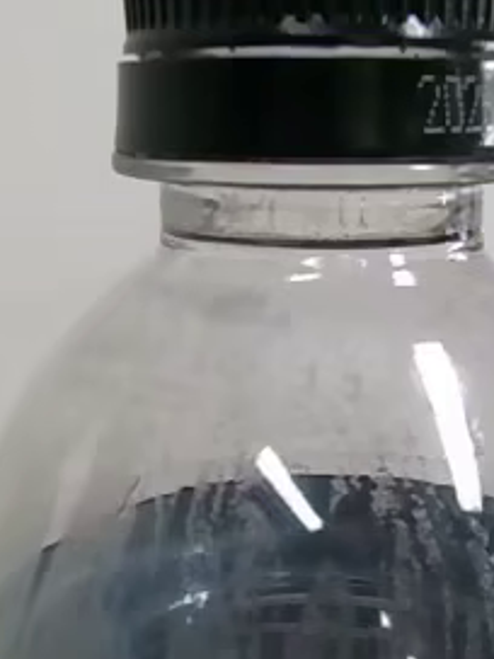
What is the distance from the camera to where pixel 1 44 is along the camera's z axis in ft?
1.41

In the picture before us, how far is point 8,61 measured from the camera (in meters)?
0.43

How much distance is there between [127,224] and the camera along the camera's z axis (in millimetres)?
474

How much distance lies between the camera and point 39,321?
1.500 feet

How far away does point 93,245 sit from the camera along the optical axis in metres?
0.47

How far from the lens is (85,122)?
1.495 feet

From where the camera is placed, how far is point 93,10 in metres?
0.45
